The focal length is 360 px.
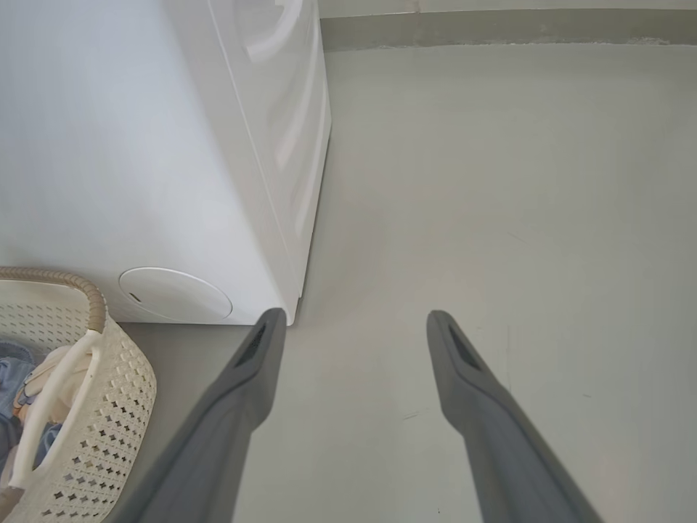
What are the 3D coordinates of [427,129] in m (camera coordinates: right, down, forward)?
(0.134, -0.221, 0.593)

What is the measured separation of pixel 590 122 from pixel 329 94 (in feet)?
1.513

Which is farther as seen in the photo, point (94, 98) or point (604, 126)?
point (604, 126)

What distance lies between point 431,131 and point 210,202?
45.7 centimetres

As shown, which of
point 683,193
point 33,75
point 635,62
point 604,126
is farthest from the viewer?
point 635,62

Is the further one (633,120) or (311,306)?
(633,120)

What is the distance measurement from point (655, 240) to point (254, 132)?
0.478 m

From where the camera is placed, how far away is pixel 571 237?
0.434 m

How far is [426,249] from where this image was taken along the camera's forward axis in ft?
1.462

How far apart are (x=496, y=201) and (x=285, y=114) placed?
0.308m

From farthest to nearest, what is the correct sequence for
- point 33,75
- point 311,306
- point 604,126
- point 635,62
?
1. point 635,62
2. point 604,126
3. point 311,306
4. point 33,75

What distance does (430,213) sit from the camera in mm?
482

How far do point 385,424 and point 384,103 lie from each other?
553 millimetres

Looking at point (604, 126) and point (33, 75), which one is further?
point (604, 126)

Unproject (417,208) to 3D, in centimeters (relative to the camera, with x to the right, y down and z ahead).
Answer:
(9.8, -7.3, 48.9)

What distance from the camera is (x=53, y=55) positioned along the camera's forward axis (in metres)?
0.162

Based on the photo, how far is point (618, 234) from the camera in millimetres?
431

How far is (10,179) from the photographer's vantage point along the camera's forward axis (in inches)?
8.98

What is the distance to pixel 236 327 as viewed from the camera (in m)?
0.403

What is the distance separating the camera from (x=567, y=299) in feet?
1.265

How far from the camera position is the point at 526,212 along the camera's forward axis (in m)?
0.466

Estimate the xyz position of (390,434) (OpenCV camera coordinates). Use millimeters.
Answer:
(40, 158, 321)

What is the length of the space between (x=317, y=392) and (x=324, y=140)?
0.372m
